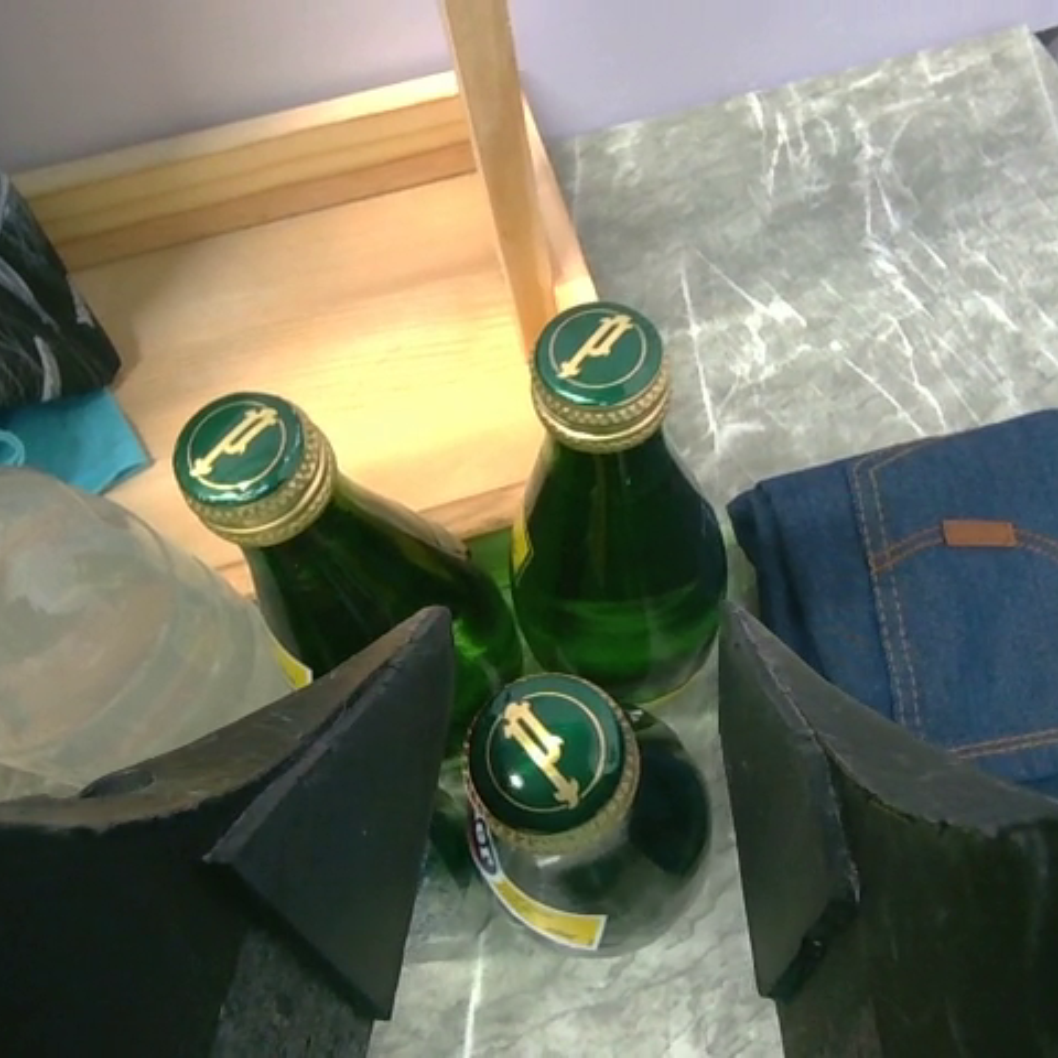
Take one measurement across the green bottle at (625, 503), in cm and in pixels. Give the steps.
Actual size ≈ 4.6 cm
Edge pixels: (525, 503), (706, 503)
Size in the image = 706 - 525 = 181 px
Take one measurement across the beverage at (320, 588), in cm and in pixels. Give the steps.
Actual size ≈ 4.2 cm
Edge pixels: (279, 639), (391, 503)
Size in the image = √((391 - 279)² + (639 - 503)²) = 176 px
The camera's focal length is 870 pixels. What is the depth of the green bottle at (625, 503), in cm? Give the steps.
Distance from the camera = focal length · actual size / size in the image = 870 · 4.6 / 181 = 22.1 cm
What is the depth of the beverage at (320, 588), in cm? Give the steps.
Distance from the camera = focal length · actual size / size in the image = 870 · 4.2 / 176 = 20.8 cm
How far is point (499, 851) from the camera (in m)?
0.182
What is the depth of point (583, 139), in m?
0.452
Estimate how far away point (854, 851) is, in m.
0.064
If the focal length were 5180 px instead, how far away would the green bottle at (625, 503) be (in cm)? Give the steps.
Distance from the camera = focal length · actual size / size in the image = 5180 · 4.6 / 181 = 131.6 cm
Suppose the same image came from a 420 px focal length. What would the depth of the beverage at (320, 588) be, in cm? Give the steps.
Distance from the camera = focal length · actual size / size in the image = 420 · 4.2 / 176 = 10.0 cm
